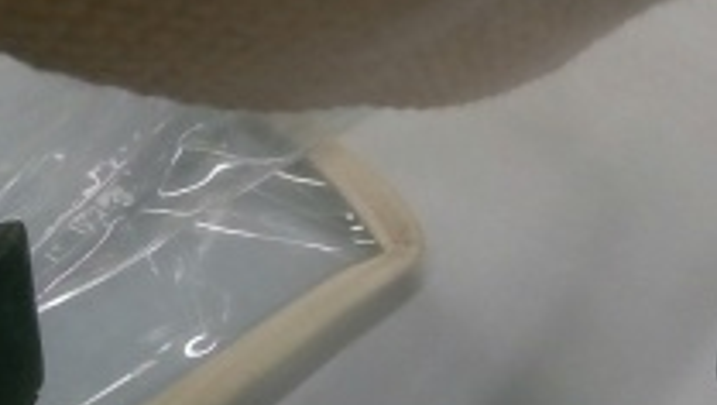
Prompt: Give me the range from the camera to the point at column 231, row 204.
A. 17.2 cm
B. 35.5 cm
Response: A

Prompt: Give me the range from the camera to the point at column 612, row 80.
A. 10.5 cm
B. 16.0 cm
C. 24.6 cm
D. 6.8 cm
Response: C

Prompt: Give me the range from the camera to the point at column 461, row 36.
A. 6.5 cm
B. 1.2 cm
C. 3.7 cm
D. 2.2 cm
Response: A

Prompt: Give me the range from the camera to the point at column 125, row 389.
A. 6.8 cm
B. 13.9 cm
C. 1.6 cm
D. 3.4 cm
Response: B

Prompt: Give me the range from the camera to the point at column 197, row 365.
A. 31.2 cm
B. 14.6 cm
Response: B

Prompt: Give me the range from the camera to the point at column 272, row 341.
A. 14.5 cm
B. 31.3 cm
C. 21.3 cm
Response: A

